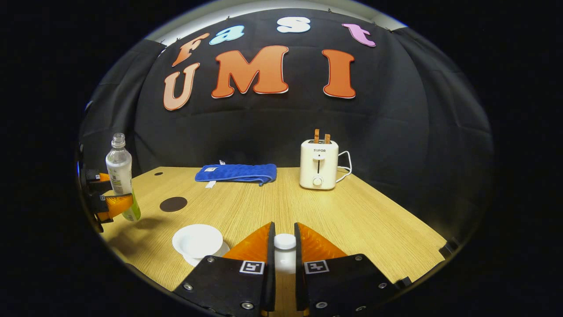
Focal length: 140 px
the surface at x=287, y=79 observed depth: 21.9 inches
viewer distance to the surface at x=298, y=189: 19.5 inches
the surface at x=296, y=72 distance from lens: 21.2 inches
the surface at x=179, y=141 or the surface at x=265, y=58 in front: the surface at x=265, y=58
